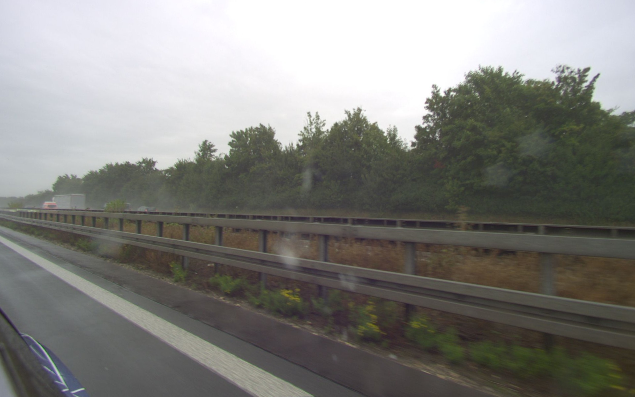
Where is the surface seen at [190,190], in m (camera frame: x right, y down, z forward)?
(-20.75, -1.16, 56.17)

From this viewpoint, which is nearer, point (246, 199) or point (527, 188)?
point (527, 188)

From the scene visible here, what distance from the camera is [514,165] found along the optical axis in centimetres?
2397

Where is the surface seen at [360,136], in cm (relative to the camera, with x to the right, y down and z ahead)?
(567, -703, 3900)

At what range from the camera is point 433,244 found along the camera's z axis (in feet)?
12.1

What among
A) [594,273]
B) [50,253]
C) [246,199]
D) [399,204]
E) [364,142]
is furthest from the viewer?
[246,199]

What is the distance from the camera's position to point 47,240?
14.0 m

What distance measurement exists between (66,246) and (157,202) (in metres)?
56.2

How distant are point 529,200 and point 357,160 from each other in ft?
50.8

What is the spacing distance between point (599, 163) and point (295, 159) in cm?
2955

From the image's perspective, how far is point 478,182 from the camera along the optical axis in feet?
84.7

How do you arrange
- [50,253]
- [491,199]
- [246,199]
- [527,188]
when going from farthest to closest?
[246,199] → [491,199] → [527,188] → [50,253]

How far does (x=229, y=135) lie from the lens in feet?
167

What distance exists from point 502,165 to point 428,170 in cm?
720

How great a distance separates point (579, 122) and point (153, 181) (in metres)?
69.6

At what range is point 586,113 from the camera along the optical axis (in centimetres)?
2498

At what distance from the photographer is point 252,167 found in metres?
47.0

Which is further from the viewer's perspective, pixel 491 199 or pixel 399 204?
pixel 399 204

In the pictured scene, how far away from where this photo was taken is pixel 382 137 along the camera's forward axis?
3473cm

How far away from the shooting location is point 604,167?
22.1 metres

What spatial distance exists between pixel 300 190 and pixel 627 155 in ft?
96.5

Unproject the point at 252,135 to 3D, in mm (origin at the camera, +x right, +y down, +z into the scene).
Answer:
(-8762, -8769, 48049)

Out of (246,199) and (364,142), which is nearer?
(364,142)
